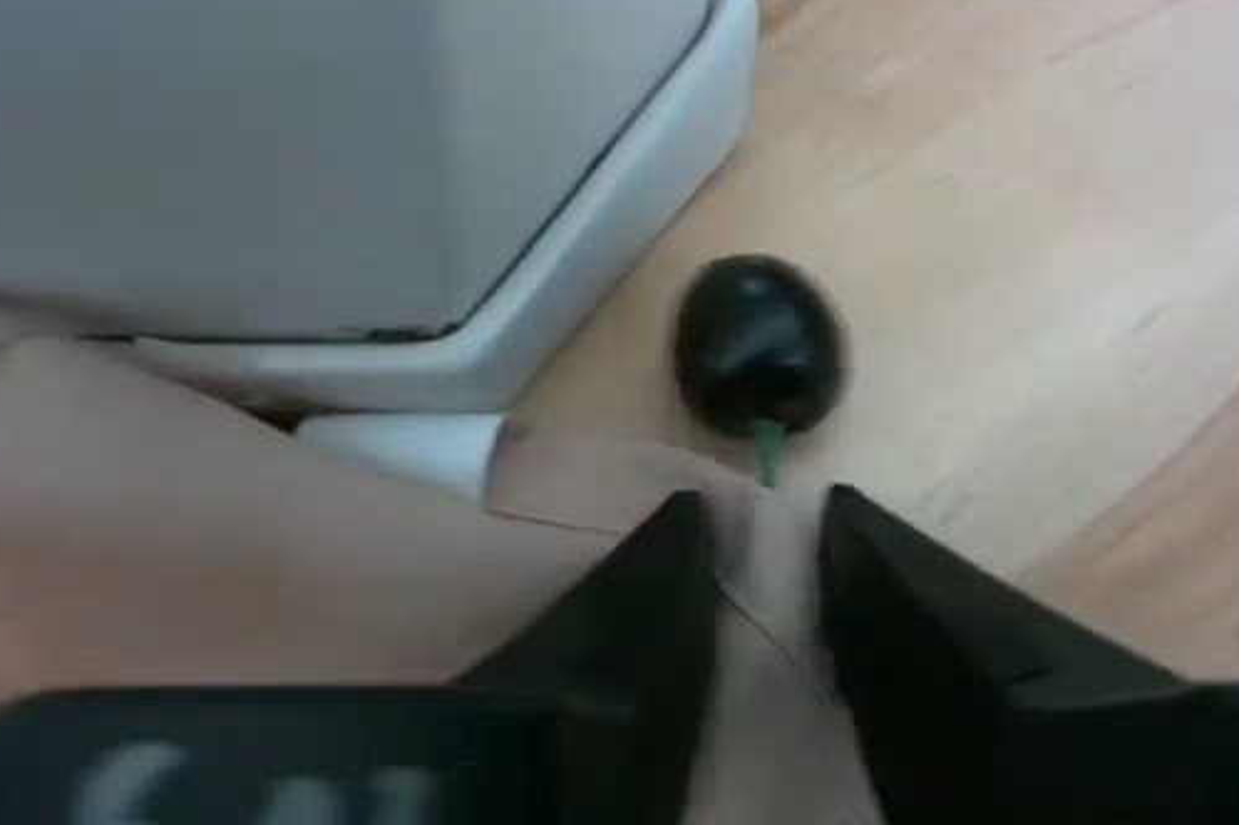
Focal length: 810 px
Question: Which side of the image, right or left, is nearer to the beige cloth at 132,542?
Answer: left

Question: The beige cloth at 132,542 would fall on which page of a book spread, left or right, if the image is printed mirrored?
Answer: right

